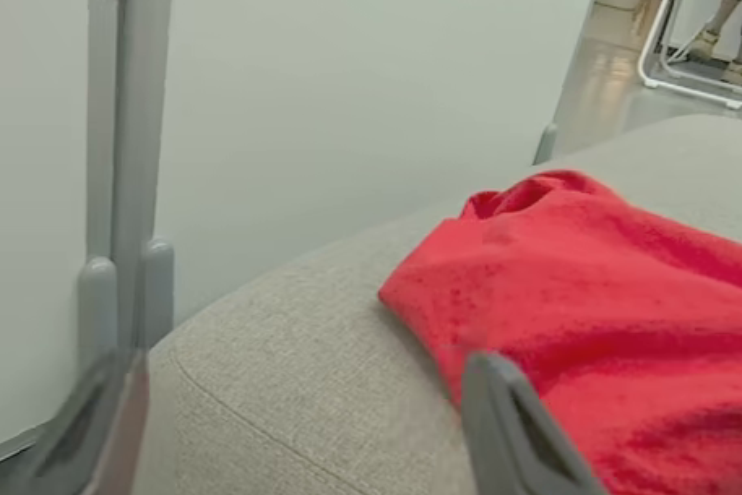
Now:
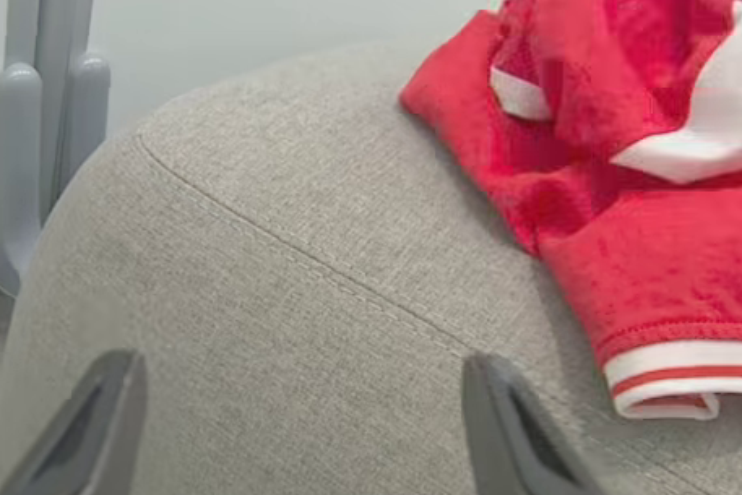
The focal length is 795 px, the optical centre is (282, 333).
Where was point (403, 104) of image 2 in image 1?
[380, 308]
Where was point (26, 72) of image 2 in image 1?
[103, 263]
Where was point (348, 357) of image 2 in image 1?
out of view
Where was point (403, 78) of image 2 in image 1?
[387, 278]
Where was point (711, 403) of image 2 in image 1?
out of view
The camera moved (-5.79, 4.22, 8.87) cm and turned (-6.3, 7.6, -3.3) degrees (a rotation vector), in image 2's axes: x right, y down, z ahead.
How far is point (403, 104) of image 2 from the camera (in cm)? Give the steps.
In image 1: (380, 308)
Lens distortion: small
Without the rotation = (380, 308) rotated by (6.3, -7.6, 3.3) degrees = (278, 223)
Disparity in x = 278 - 403 = -125 px
Pixels from centre = 278 - 282 = -4 px
Depth = (focal length * move right - pixels from centre * move ahead) / disparity = (795 * (-5.79) - (-4) * 8.87) / (-125) = (-4603.05 - (-35.48)) / (-125) = -4567.57 / (-125) = 36.5 cm
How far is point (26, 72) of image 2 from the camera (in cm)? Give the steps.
In image 1: (103, 263)
Lens distortion: small
Without the rotation = (103, 263) rotated by (6.3, -7.6, 3.3) degrees = (-9, 155)
Disparity in y = 155 - 72 = 83 px
Pixels from centre = 155 - 333 = -178 px
Depth = (focal length * move down - pixels from centre * move ahead) / disparity = (795 * 4.22 - (-178) * 8.87) / 83 = (3354.9 - (-1578.86)) / 83 = 4933.76 / 83 = 59.4 cm
